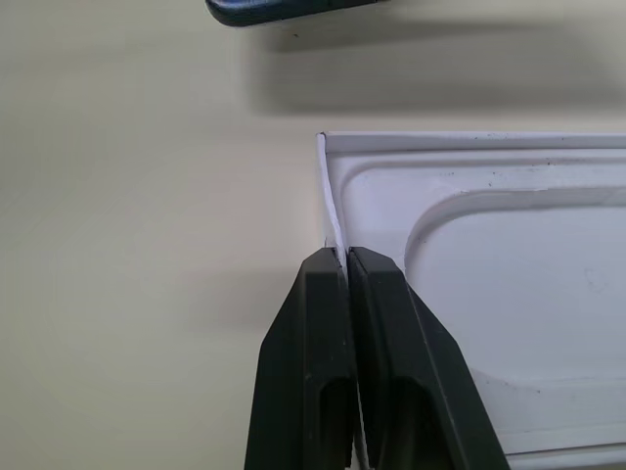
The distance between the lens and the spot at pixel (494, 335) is 0.10 meters.
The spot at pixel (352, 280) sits 0.08 meters from the camera.
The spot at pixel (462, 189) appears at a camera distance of 0.12 meters.
